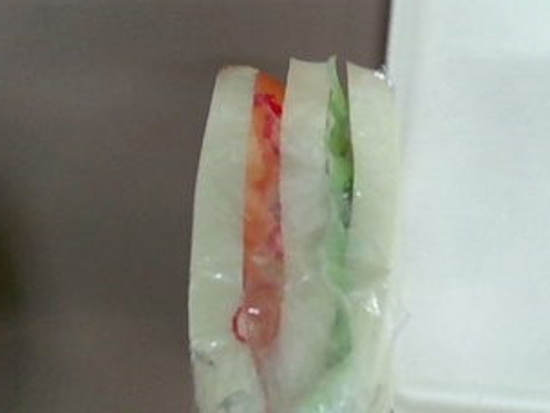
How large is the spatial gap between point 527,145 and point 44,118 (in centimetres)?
22.1

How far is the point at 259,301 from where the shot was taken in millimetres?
160

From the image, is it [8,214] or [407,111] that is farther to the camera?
[8,214]

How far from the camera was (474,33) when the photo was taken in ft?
0.95

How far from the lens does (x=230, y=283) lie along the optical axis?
0.16m

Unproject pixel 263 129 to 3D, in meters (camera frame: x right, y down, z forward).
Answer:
(-0.002, -0.019, 0.175)

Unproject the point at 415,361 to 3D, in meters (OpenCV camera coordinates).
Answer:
(0.071, 0.079, 0.350)

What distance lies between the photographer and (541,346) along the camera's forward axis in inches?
13.24

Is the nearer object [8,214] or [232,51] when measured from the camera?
[232,51]

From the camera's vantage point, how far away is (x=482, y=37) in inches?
11.44

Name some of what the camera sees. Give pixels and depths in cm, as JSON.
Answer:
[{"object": "sandwich", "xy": [290, 267], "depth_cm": 16.1}]

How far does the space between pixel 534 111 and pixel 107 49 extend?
0.19m

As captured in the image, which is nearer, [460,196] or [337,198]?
[337,198]

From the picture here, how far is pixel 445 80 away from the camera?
0.30 meters

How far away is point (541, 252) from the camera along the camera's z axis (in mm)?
319

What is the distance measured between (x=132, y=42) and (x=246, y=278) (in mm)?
191

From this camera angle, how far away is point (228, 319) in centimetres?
15.9
